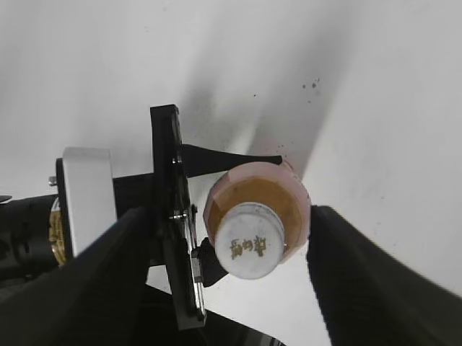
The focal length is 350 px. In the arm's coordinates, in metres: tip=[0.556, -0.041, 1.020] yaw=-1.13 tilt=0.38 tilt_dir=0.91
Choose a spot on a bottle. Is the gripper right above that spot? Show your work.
Bottle: at (258, 205)
Where the gripper would land: (240, 213)
Gap right in the image ≈ 0.007 m
Gap up in the image ≈ 0.000 m
Image right, in the arm's axes = (cos(yaw), sin(yaw)) = (cos(-1.13), sin(-1.13)) = (0.427, -0.904)
Image up, in the arm's axes = (-sin(yaw), cos(yaw)) = (0.904, 0.427)
Move = gap right * image right + gap up * image up = 0.007 * (0.427, -0.904) + 0.000 * (0.904, 0.427) = (0.003, -0.006) m
New position = tip + move = (0.556, -0.041) + (0.003, -0.006) = (0.559, -0.047) m
Distance to move = sqrt(0.003^2 + (-0.006)^2) = 0.007 m
Lined up (within 0.02 m)? 0.007 < 0.02, so yes
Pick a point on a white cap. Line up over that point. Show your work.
White cap: at (250, 236)
Where the gripper would land: (240, 213)
Gap right in the image ≈ 0.005 m
Gap up in the image ≈ -0.009 m
Image right, in the arm's axes = (cos(yaw), sin(yaw)) = (cos(-1.13), sin(-1.13)) = (0.427, -0.904)
Image up, in the arm's axes = (-sin(yaw), cos(yaw)) = (0.904, 0.427)
Move = gap right * image right + gap up * image up = 0.005 * (0.427, -0.904) + (-0.009) * (0.904, 0.427) = (-0.006, -0.008) m
New position = tip + move = (0.556, -0.041) + (-0.006, -0.008) = (0.550, -0.049) m
Distance to move = sqrt((-0.006)^2 + (-0.008)^2) = 0.010 m
Lined up before moving (within 0.02 m)? 0.010 < 0.02, so yes
